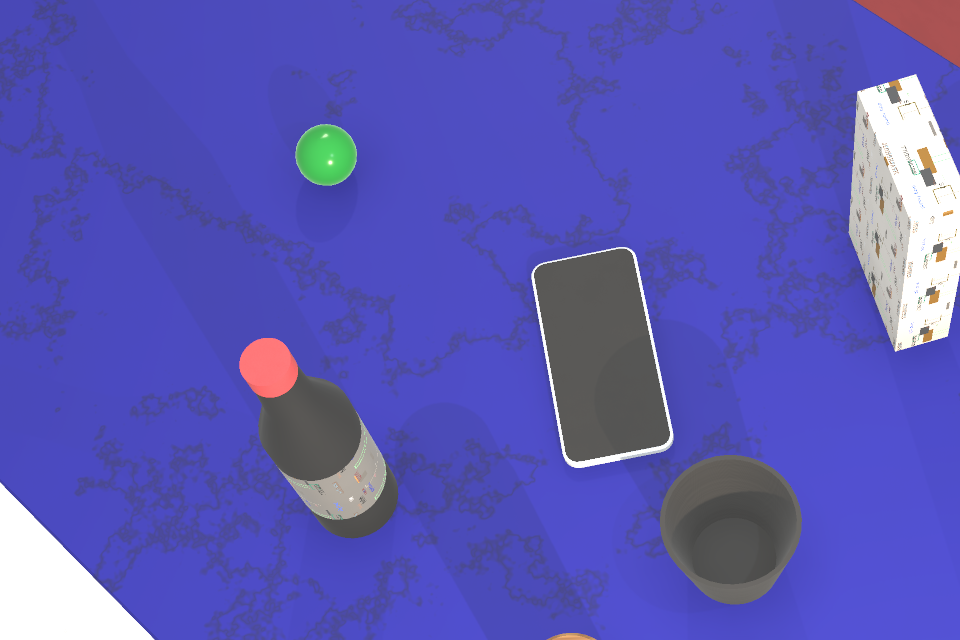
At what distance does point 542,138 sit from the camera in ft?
4.27

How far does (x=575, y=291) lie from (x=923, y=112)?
0.29 meters

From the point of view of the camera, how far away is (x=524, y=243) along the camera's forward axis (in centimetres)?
126.6

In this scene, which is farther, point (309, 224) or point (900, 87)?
point (309, 224)

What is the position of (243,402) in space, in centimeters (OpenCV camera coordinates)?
(-16.8, 5.9, 124.8)

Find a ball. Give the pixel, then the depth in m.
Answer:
(326, 154), 1.276 m

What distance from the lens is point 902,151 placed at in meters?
1.04

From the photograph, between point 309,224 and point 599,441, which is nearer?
point 599,441

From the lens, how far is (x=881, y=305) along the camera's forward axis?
118.5cm

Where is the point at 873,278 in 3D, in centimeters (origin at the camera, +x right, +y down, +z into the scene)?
(26.5, -2.8, 118.6)

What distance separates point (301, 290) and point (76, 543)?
0.784 ft

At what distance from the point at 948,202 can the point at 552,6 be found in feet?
1.41

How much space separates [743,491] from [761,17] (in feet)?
1.28

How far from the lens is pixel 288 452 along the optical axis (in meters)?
1.06

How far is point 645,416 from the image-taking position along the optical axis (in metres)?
1.19

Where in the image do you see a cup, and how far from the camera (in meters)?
[731, 526], 1.149 meters

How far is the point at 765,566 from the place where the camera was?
113.4 centimetres

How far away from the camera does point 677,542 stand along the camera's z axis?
3.630 feet

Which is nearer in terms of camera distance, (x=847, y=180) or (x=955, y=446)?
(x=955, y=446)
